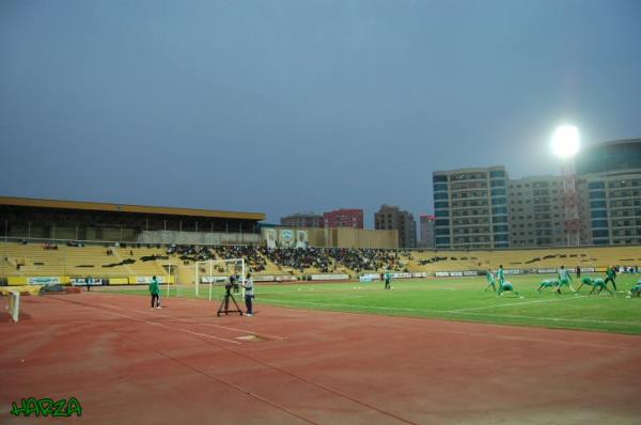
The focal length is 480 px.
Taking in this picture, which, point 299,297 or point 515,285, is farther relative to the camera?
point 515,285

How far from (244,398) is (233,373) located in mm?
2251

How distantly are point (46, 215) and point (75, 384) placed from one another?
2893 inches

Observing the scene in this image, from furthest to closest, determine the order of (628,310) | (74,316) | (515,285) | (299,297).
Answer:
1. (515,285)
2. (299,297)
3. (74,316)
4. (628,310)

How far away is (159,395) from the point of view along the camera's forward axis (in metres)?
8.62

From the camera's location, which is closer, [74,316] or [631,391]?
[631,391]

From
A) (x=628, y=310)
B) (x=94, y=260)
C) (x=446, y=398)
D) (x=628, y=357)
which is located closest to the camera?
(x=446, y=398)

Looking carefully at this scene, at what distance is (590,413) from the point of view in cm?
719

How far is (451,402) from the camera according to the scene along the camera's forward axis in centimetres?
795

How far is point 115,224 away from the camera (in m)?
79.3

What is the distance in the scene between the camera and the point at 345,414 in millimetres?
7273

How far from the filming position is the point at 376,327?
717 inches

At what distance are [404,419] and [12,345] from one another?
14.0m

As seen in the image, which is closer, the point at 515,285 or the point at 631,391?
the point at 631,391

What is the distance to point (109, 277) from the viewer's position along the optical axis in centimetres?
6188

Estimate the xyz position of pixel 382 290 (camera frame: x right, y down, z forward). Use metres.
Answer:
(5.70, 7.17, 43.50)

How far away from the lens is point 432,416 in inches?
282

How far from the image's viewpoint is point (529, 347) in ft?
42.2

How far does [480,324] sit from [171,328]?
39.7 feet

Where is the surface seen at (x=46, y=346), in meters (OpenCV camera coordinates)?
(-8.60, 4.21, 14.95)

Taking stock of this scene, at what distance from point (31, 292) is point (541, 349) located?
51.5 metres

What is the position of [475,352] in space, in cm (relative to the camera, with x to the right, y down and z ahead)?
(402, 363, 1233)

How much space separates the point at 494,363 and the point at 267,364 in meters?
5.27
